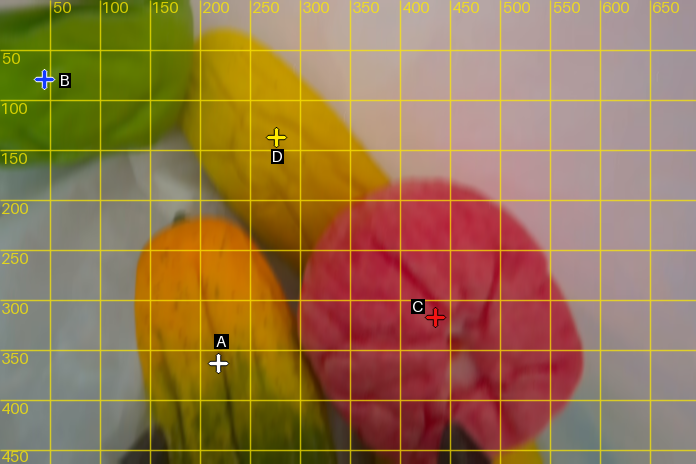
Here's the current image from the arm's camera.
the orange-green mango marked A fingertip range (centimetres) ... 2.7
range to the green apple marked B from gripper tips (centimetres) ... 10.3
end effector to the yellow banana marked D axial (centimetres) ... 7.5
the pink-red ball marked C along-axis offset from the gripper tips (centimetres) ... 0.9
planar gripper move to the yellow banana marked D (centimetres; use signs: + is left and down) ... (0.6, -4.4)
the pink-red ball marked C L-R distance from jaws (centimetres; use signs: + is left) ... -3.0
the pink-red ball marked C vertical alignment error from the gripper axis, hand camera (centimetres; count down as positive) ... -2.8
